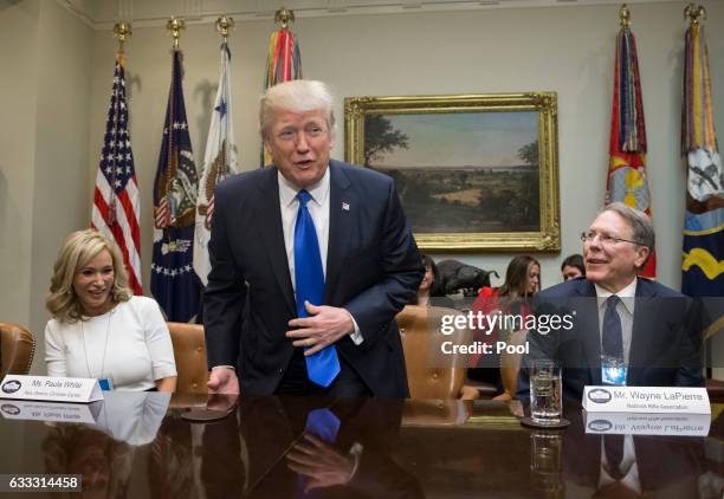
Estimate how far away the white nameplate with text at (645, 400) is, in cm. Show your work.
Endpoints: (582, 399), (710, 401)
True size ≈ 28.9 cm
Size in pixels = √((710 − 582)² + (401 − 399)²) = 128 px
Focal length ≈ 680 px
Distance from the camera = focal length × true size ÷ size in pixels = 680 × 28.9 ÷ 128 = 153.5 cm
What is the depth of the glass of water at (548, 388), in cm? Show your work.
Endpoints: (544, 359), (545, 424)
True size ≈ 14.2 cm
Size in pixels = √((545 − 544)² + (424 − 359)²) = 65 px
Distance from the camera = focal length × true size ÷ size in pixels = 680 × 14.2 ÷ 65 = 148.6 cm
